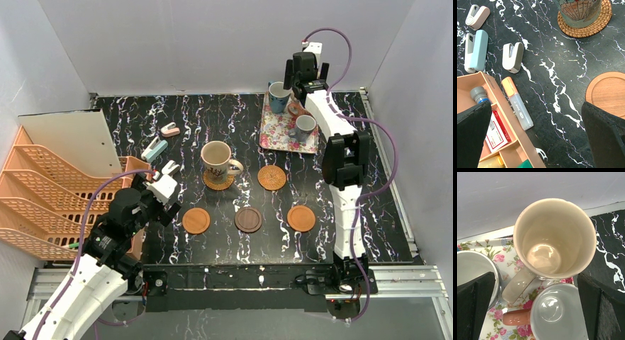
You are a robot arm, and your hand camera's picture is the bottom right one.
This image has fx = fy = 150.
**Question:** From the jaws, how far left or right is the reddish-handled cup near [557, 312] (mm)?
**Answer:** 32 mm to the right.

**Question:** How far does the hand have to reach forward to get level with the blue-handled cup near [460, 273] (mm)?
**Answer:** 38 mm.

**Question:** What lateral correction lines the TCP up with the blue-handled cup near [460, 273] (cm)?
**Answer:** 10.7 cm to the left.

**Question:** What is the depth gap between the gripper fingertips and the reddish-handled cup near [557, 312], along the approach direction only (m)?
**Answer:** 0.010 m.

